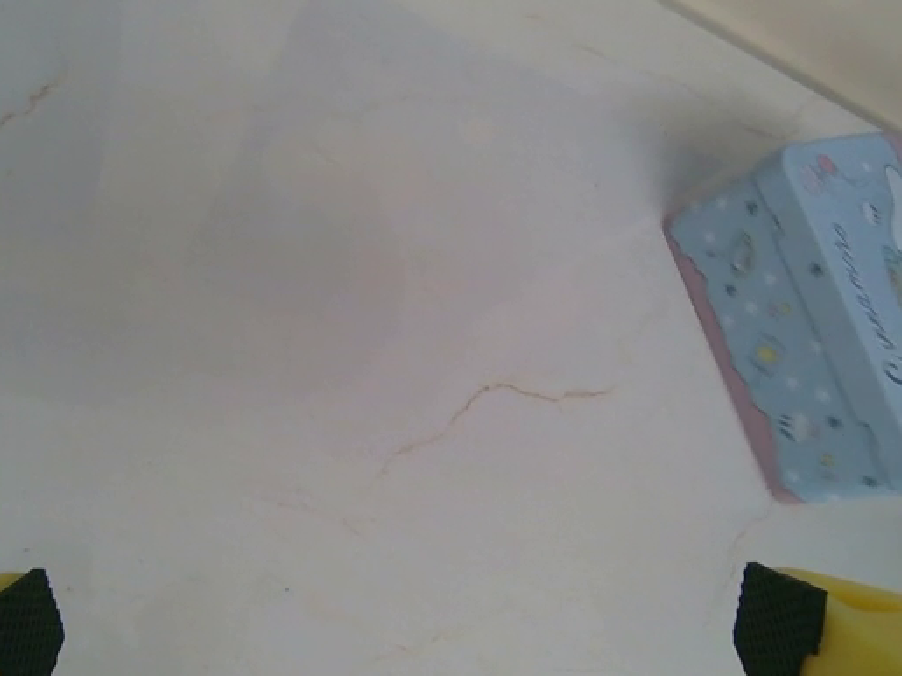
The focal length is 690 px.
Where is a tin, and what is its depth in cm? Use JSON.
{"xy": [853, 307], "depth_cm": 30.9}
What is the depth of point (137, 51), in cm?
27.6
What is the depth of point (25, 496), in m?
0.216
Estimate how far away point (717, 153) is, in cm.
42.6
